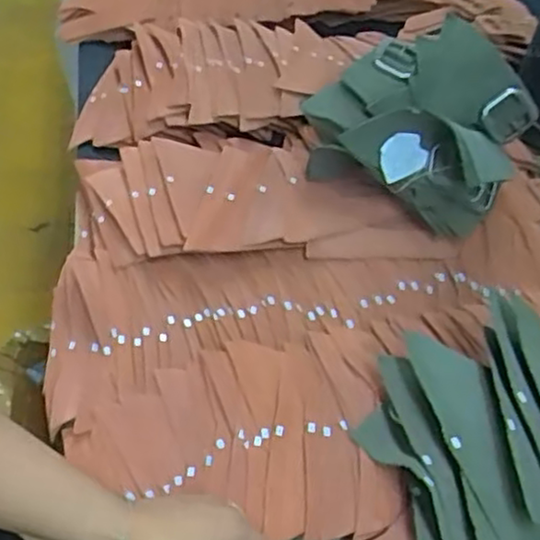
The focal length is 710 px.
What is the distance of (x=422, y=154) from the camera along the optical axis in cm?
66.9

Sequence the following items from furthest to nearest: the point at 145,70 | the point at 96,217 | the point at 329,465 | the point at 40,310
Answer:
the point at 40,310 → the point at 145,70 → the point at 96,217 → the point at 329,465

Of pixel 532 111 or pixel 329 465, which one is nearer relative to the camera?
pixel 329 465

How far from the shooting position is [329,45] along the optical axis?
2.903 ft

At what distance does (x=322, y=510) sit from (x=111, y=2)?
0.71 metres

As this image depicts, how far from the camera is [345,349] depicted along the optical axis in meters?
0.62

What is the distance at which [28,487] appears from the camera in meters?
0.39

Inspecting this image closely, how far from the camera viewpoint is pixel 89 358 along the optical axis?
0.66 meters

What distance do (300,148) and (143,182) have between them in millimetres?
175

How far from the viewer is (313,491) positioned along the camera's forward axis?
0.55 meters

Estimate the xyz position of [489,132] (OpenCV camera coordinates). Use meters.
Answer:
(0.204, -0.128, 0.673)

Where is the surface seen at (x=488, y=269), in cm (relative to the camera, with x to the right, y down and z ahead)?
(20.5, -0.1, 68.0)

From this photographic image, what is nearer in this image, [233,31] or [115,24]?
[233,31]

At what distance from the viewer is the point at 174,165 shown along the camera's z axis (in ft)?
2.36

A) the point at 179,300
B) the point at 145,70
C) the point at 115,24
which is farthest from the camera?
the point at 115,24

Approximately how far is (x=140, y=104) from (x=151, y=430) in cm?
36.8

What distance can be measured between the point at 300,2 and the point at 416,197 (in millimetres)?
388

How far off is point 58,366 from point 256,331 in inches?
7.67

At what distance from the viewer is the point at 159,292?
659 mm

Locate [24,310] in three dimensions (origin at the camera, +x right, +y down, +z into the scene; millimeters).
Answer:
(-602, 99, 1717)

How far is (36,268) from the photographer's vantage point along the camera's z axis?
1724 millimetres

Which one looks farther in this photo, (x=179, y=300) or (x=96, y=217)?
(x=96, y=217)

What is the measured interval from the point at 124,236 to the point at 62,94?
1.31 metres
